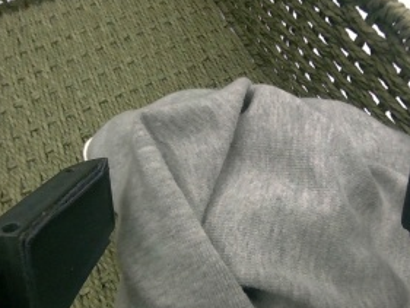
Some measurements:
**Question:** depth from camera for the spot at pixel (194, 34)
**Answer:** Roughly 265 millimeters from the viewpoint.

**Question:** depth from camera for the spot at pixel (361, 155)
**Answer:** Roughly 106 millimeters from the viewpoint.

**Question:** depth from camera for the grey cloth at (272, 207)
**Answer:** Roughly 93 millimeters from the viewpoint.

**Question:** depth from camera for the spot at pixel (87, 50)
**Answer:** Roughly 266 millimeters from the viewpoint.

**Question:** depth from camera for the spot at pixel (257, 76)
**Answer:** Roughly 241 millimeters from the viewpoint.

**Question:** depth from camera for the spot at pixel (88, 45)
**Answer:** Roughly 268 millimeters from the viewpoint.

